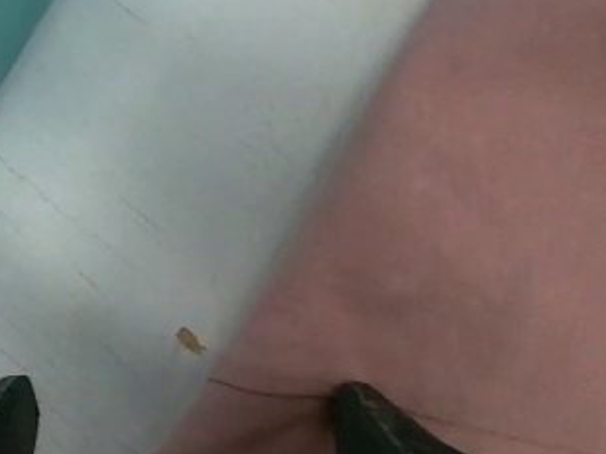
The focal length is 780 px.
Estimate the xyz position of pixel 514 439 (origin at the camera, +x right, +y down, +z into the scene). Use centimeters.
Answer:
(4.0, 4.0, 14.8)

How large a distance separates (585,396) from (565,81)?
2.27 inches

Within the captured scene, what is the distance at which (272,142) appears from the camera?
159mm

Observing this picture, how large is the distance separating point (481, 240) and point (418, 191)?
0.049ft

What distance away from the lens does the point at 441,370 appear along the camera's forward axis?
0.151m

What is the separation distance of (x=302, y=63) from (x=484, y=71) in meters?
0.035

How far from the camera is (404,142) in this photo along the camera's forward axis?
15.2 centimetres

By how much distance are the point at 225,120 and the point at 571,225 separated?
0.228 ft

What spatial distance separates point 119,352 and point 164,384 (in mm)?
12

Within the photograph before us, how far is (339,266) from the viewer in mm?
152

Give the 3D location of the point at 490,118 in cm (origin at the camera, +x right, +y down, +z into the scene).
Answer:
(3.4, -2.0, 15.1)

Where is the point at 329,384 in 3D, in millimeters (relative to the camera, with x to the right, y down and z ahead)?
(5, 31, 151)

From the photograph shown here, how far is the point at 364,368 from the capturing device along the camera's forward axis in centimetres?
15.1

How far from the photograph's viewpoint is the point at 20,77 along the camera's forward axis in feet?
0.552

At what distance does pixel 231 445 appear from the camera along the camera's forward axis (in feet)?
0.510

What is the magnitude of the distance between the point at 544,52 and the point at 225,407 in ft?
0.295

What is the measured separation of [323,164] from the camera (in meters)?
0.158

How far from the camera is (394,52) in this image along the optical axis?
6.12 inches
